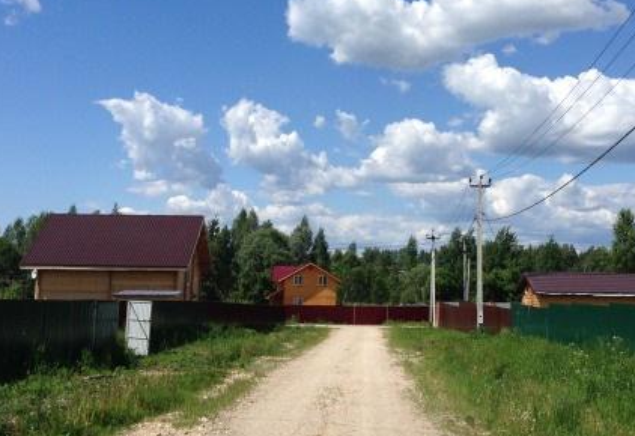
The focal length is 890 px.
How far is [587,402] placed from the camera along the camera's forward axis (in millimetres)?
12941

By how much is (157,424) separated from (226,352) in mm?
11942

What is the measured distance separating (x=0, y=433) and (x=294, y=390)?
726 cm

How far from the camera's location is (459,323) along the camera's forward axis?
48.9 metres

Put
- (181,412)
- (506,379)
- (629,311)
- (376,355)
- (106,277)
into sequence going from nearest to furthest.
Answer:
(181,412), (506,379), (629,311), (376,355), (106,277)

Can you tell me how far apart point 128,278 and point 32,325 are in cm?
2330

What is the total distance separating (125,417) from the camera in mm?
12198

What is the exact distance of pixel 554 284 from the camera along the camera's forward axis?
55.3m

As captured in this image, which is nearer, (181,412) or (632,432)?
(632,432)

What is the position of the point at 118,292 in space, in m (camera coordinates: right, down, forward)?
(-8.87, 3.31, 40.75)

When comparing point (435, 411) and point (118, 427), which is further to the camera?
point (435, 411)

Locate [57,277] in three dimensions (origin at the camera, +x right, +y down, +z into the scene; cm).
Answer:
(-1170, 267, 4144)

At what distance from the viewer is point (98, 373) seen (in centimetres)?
1842

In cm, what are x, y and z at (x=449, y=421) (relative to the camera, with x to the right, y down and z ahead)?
(187, 288, 1270)

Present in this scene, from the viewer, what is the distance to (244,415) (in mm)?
12985

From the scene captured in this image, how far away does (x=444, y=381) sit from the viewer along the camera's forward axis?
61.1ft

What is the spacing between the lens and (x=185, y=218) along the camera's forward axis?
143 ft

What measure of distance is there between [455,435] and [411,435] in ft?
1.90

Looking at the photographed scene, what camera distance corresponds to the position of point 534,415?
1176cm

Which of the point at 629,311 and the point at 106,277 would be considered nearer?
the point at 629,311

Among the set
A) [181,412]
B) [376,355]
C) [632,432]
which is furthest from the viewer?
[376,355]

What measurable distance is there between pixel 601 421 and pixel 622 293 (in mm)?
44876

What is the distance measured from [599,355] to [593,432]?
939cm
